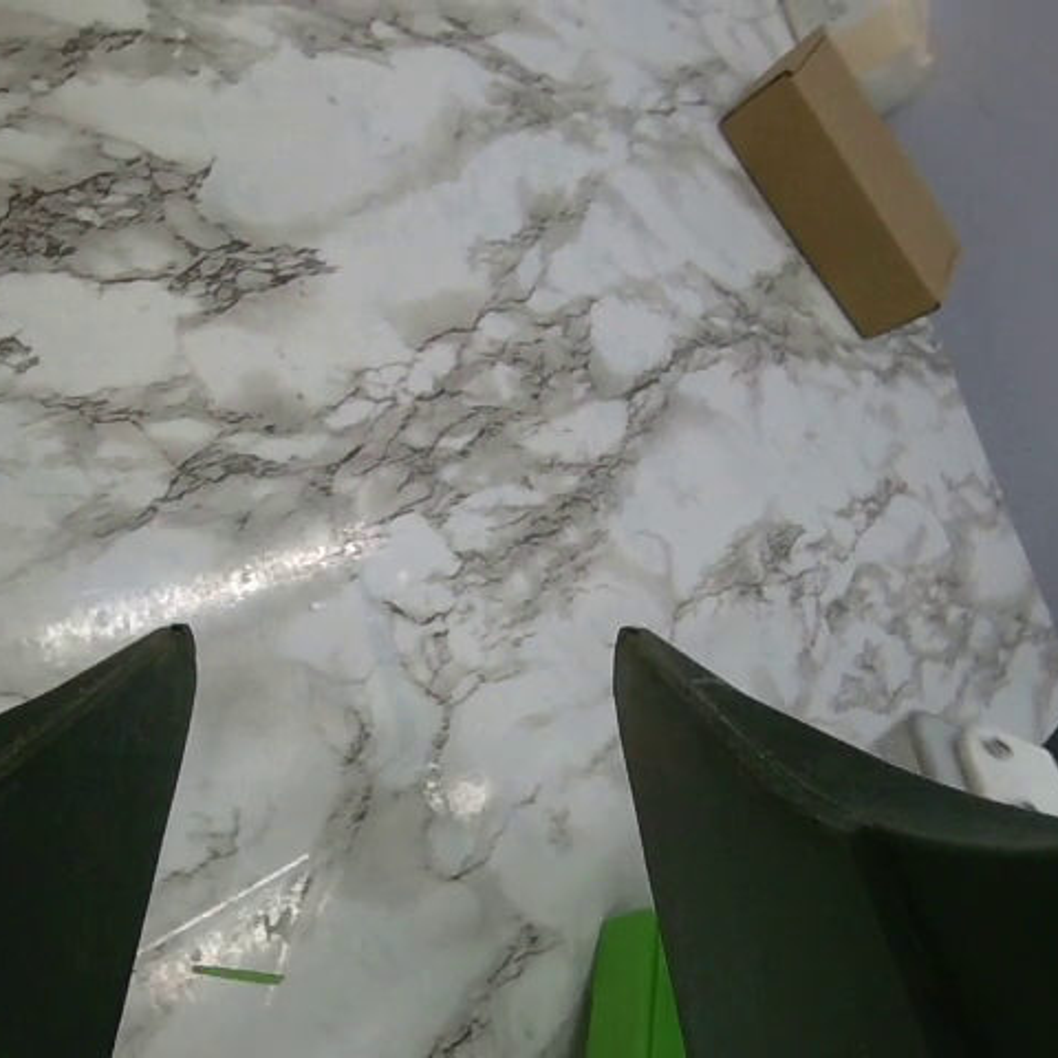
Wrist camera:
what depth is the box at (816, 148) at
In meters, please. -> 0.531 m
